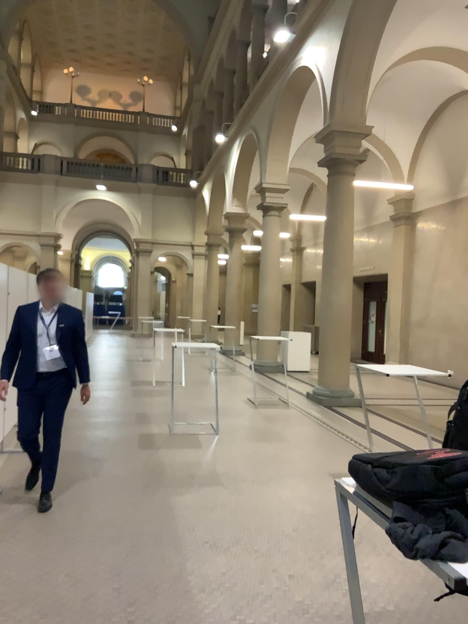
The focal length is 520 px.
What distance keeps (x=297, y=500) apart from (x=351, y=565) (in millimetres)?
2257

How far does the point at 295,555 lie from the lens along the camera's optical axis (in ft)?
10.9

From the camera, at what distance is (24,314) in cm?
410

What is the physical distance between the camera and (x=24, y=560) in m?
3.18

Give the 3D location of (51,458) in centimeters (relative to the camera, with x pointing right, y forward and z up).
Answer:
(-142, 407, -119)

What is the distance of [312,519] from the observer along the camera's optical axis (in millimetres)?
3896

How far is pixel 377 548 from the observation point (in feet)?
11.6

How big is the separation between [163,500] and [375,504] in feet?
10.6

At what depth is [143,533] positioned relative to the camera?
141 inches

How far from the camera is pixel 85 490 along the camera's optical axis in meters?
4.32

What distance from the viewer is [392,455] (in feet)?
4.42

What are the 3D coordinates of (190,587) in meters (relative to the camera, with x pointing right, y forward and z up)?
(-0.24, 2.94, -1.58)

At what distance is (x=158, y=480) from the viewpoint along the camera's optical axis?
461cm

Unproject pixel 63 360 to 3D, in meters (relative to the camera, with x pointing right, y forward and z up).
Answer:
(-1.31, 4.05, -0.43)
